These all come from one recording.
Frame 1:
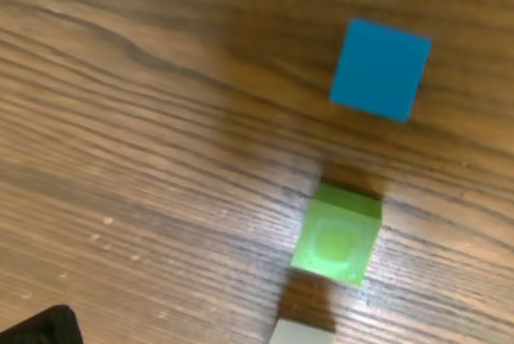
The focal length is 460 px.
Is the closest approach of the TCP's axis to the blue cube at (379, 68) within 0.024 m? no
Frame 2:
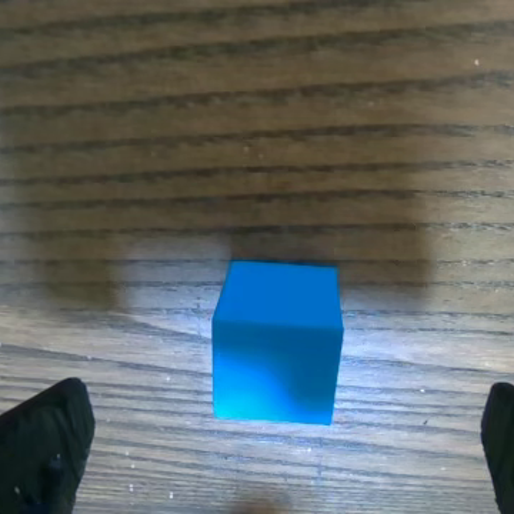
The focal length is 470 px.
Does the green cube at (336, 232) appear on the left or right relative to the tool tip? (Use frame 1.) right
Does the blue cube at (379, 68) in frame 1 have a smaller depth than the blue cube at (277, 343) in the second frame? no
